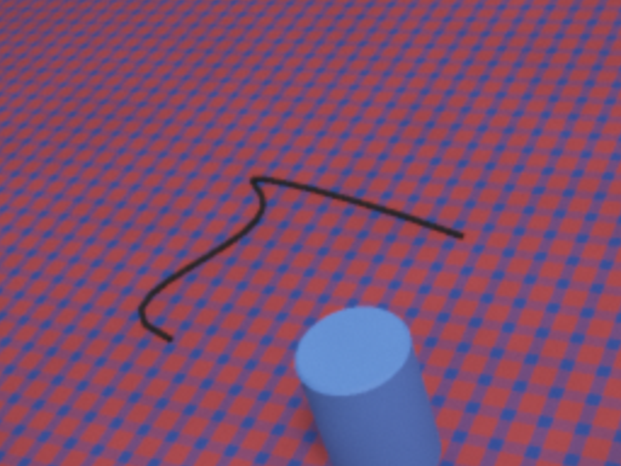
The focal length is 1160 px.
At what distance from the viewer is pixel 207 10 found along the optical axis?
0.83m

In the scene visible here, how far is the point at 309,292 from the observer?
574 mm

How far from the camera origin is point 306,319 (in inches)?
22.03

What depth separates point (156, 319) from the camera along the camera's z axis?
0.59 metres

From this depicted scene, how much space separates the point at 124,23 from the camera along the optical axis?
854 millimetres

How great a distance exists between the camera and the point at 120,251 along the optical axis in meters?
0.64

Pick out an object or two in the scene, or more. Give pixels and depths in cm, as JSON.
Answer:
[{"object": "cylinder", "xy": [369, 401], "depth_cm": 43.0}]
